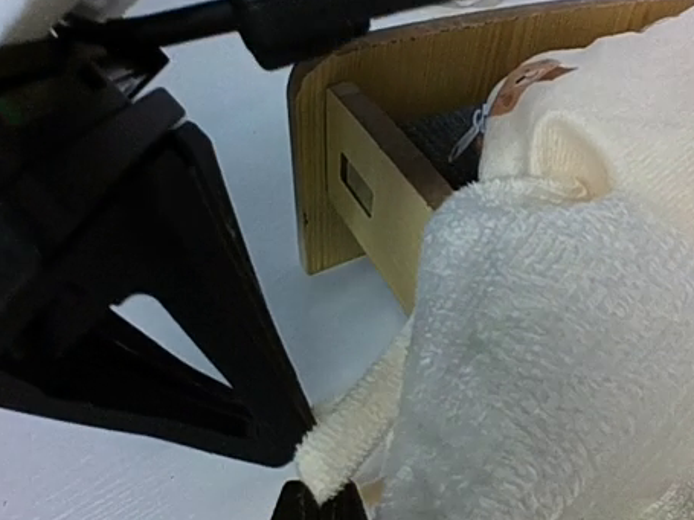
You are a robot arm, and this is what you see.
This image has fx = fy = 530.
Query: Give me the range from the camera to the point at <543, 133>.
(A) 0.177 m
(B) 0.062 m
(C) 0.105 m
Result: C
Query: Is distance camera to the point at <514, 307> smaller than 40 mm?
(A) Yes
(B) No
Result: B
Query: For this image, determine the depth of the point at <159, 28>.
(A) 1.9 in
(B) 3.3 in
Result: B
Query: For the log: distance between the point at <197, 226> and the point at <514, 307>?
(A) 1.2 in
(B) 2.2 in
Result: B
